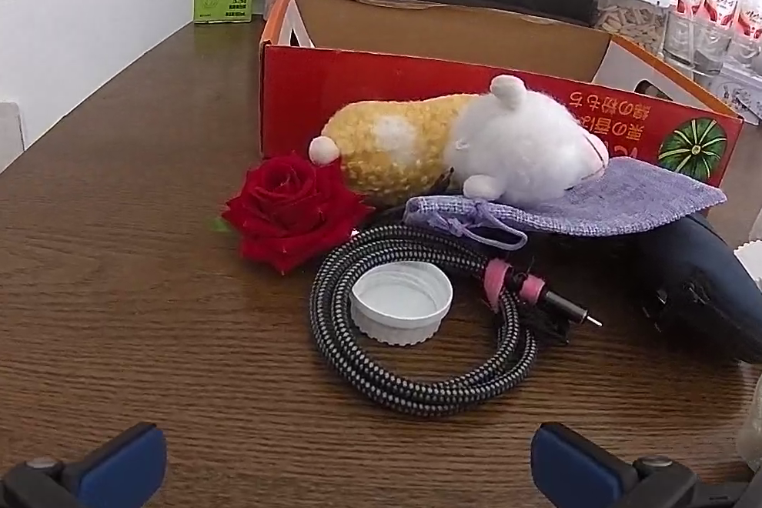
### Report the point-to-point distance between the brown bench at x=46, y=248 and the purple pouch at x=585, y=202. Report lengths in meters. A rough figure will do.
Roughly 0.25 meters.

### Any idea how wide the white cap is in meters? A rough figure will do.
Roughly 0.04 meters.

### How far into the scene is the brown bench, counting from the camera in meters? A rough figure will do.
Roughly 0.26 meters.

